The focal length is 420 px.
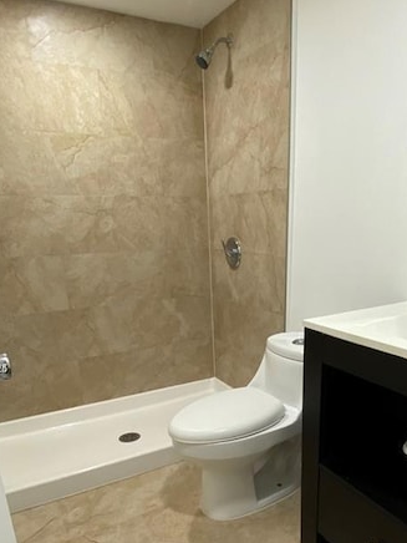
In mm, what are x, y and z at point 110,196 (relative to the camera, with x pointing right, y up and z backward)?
(-494, 364, -2523)

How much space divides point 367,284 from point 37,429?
1.94m

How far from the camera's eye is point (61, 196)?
95.8 inches

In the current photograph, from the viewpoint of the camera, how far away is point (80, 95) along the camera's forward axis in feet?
8.04

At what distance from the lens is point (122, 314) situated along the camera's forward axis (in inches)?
102

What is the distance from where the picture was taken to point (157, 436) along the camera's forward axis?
223 cm

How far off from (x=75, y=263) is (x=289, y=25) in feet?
4.93

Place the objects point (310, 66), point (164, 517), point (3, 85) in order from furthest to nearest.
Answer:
point (3, 85)
point (310, 66)
point (164, 517)

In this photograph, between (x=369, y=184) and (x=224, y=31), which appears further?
(x=224, y=31)

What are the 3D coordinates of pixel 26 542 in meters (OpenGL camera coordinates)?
(-0.70, -1.07, -1.54)

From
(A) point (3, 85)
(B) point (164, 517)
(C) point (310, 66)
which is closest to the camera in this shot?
(B) point (164, 517)

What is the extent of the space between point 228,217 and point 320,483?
1.62 metres

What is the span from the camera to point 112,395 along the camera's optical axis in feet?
8.44

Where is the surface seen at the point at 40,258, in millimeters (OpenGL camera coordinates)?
(-849, 29, -2404)

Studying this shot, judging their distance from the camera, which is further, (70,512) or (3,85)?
(3,85)

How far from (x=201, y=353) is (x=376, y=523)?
6.03 feet

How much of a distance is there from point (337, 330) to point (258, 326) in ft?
3.97

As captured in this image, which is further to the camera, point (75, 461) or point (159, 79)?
point (159, 79)

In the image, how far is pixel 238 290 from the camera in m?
2.49

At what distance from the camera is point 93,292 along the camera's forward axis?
251 centimetres

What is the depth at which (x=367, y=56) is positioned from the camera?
167 cm

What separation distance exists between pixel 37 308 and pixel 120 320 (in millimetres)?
445

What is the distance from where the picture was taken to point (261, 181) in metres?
2.21
